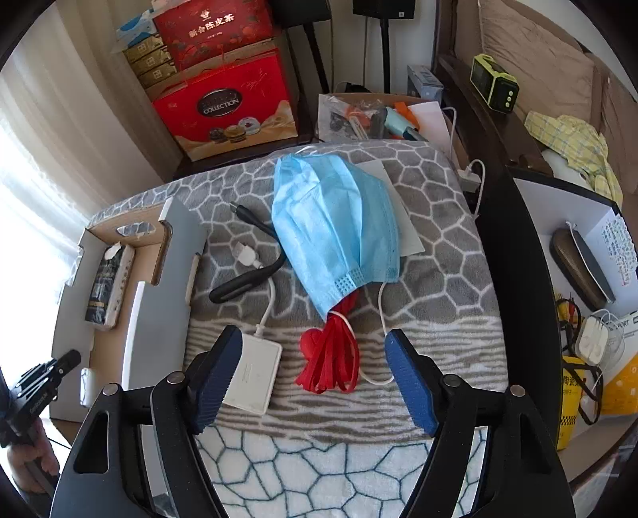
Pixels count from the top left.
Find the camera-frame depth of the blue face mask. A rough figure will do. That's 16 cm.
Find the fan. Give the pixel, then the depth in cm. I'd need a view that shows the fan, and this one doesn't.
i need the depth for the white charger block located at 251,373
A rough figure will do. Roughly 16 cm.
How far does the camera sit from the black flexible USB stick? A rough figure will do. Looks like 20 cm.
